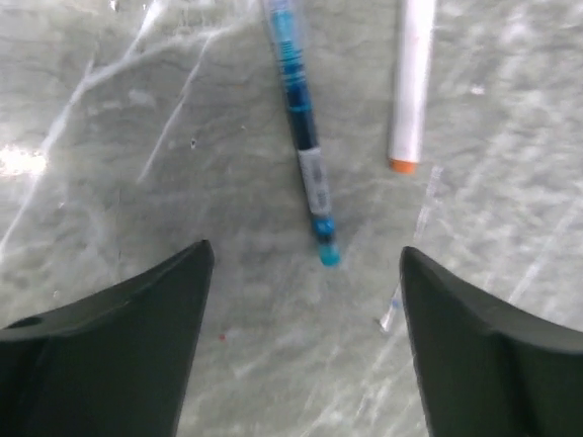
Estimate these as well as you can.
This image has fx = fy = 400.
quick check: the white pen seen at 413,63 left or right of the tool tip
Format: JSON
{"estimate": "right"}
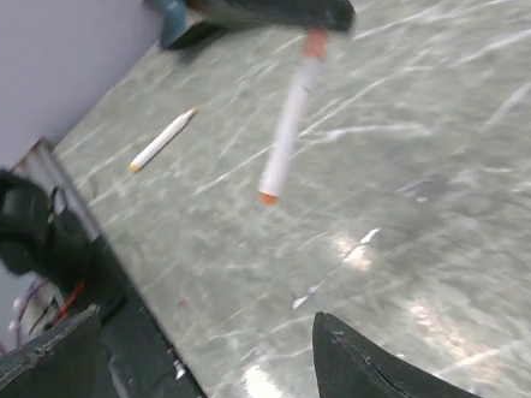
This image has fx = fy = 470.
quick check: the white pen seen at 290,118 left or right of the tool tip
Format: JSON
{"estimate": "right"}
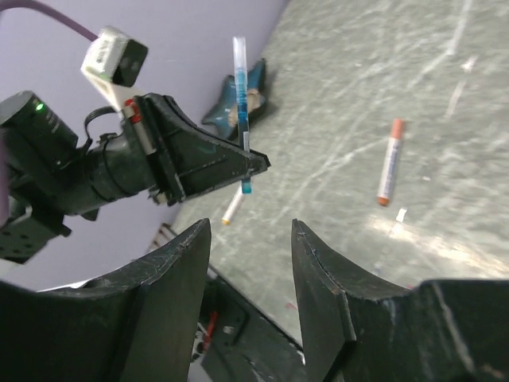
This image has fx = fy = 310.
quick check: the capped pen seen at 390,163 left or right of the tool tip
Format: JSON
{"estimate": "right"}
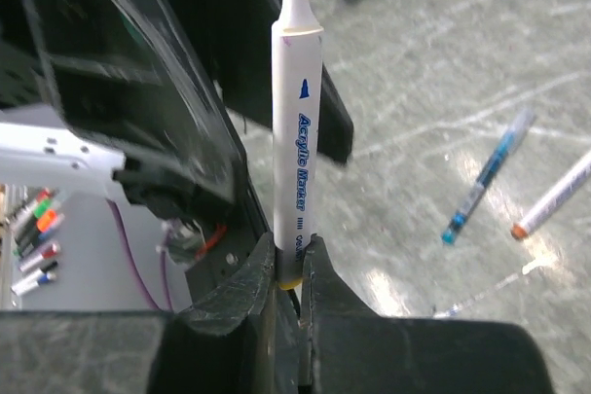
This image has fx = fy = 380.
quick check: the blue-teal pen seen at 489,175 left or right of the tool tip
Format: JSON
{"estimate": "right"}
